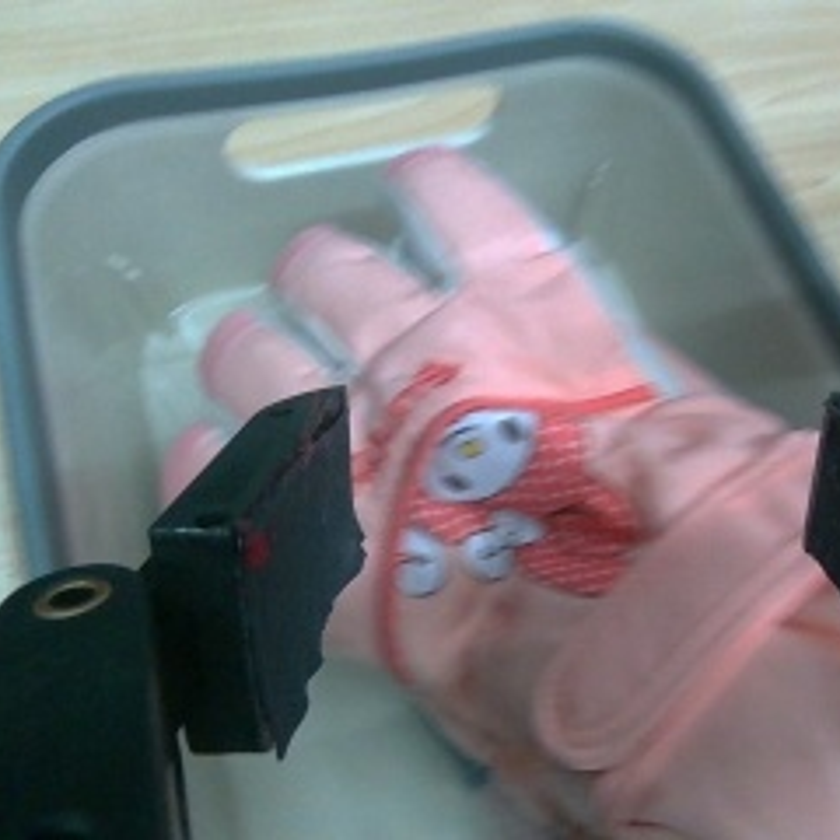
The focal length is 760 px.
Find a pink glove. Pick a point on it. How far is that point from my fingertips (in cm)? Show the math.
Where the fingertips would meet: pixel (579, 471), depth ≈ 11.4 cm
Pink glove: pixel (593, 603), depth ≈ 13.0 cm
Ahead = object depth − fingertip depth = 13.0 − 11.4 = 1.6 cm
Right of the fingertips ≈ 0.4 cm
Down from the fingertips ≈ 2.4 cm
Straight-line distance = √(ahead² + right² + down²) = √(1.6² + 0.4² + 2.4²) = 2.9 cm
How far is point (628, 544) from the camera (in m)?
0.131
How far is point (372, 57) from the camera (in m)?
0.208
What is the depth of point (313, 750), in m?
0.212
